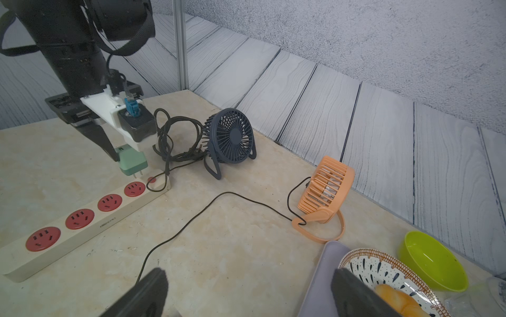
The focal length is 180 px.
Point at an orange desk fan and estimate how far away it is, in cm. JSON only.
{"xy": [325, 193], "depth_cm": 33.3}
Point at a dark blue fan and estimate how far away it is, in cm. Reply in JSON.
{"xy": [227, 127], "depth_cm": 41.9}
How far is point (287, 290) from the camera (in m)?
0.306
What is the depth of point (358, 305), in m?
0.072
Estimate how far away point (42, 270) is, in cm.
26.2
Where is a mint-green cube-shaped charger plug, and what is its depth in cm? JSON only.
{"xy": [132, 162], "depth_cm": 31.8}
